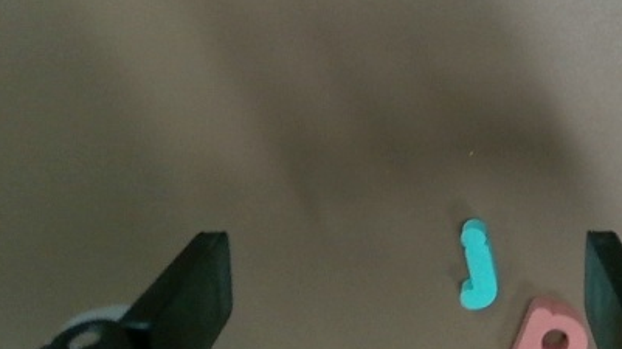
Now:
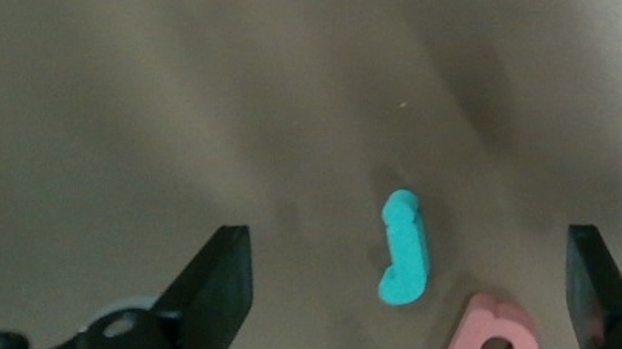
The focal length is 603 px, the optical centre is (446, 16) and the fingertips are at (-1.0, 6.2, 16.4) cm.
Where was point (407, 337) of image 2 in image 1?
[482, 335]
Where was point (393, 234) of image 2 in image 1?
[470, 254]
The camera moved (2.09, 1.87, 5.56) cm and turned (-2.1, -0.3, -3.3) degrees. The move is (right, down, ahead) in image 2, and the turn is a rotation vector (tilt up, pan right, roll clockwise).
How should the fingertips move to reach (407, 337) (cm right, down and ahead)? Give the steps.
Match in image 1: (482, 335)
Lens distortion: small
Corrected for the turn = (482, 335) rotated by (2.1, 0.3, 3.3) degrees = (467, 309)
Parallax in x = 467 − 407 = 60 px
Pixels from centre = 467 − 446 = 21 px
Depth = (focal length × move right − pixels from centre × move ahead) / parallax = (603 × 2.09 − 21 × 5.56) / 60 = (1260.27 − 116.76) / 60 = 1143.51 / 60 = 19.1 cm
Right of the camera = (x − centre x) × depth / focal length = (407 − 446) × 19.1 / 603 = -1.2 cm
Down from the camera = (y − centre y) × depth / focal length = (337 − 16) × 19.1 / 603 = 10.2 cm
From the fingertips = (right, down, depth) − fingertips = (-1.2, 10.2, 19.1) − (-1.0, 6.2, 16.4) = (-0.2, 4.0, 2.7) cm
If I closed now, would that point be between the fingertips? no
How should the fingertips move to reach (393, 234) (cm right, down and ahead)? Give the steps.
Match in image 1: (470, 254)
Lens distortion: small
Corrected for the turn = (470, 254) rotated by (2.1, 0.3, 3.3) degrees = (460, 230)
Parallax in x = 460 − 393 = 67 px
Pixels from centre = 460 − 446 = 14 px
Depth = (focal length × move right − pixels from centre × move ahead) / parallax = (603 × 2.09 − 14 × 5.56) / 67 = (1260.27 − 77.84) / 67 = 1182.43 / 67 = 17.6 cm
Right of the camera = (x − centre x) × depth / focal length = (393 − 446) × 17.6 / 603 = -1.5 cm
Down from the camera = (y − centre y) × depth / focal length = (234 − 16) × 17.6 / 603 = 6.4 cm
From the fingertips = (right, down, depth) − fingertips = (-1.5, 6.4, 17.6) − (-1.0, 6.2, 16.4) = (-0.5, 0.2, 1.2) cm
If I closed now, would that point be between the fingertips? maybe
